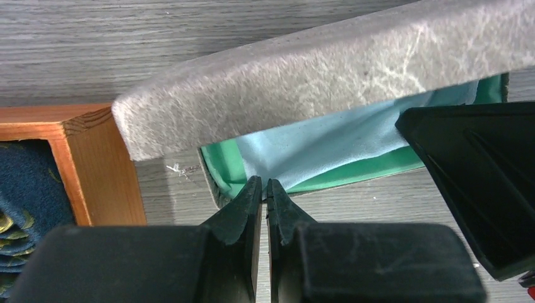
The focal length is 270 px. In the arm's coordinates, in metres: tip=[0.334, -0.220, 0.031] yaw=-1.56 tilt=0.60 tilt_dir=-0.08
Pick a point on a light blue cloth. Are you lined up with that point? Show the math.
Light blue cloth: at (292, 151)
Going straight down, the gripper lands at: (261, 176)
Offset right in the picture ≈ 0.017 m
Offset up in the picture ≈ 0.017 m
Picture right, in the arm's axes = (cos(yaw), sin(yaw)) = (cos(-1.56), sin(-1.56)) = (0.011, -1.000)
Picture up, in the arm's axes = (-sin(yaw), cos(yaw)) = (1.000, 0.011)
Move = offset right * picture right + offset up * picture up = 0.017 * (0.011, -1.000) + 0.017 * (1.000, 0.011) = (0.017, -0.017) m
Goal = tip + move = (0.334, -0.220) + (0.017, -0.017) = (0.351, -0.237) m
Length of the move = sqrt(0.017^2 + (-0.017)^2) = 0.024 m
Lined up (within 0.02 m)? 0.024 >= 0.02, so no
